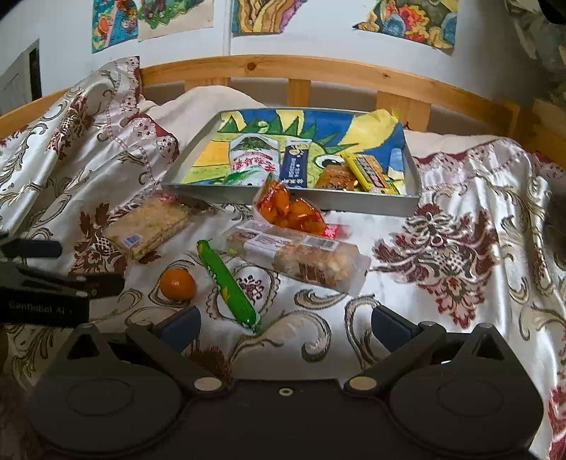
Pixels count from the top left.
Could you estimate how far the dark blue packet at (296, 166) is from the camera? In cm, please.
Approximately 37.1 centimeters.
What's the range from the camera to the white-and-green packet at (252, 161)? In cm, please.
Roughly 37.0 centimeters.
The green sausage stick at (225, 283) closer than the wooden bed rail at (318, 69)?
Yes
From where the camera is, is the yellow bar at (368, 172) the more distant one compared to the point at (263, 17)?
No
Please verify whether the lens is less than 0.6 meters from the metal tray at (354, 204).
Yes
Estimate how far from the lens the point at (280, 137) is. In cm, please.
Roughly 45.5 centimeters from the viewpoint.
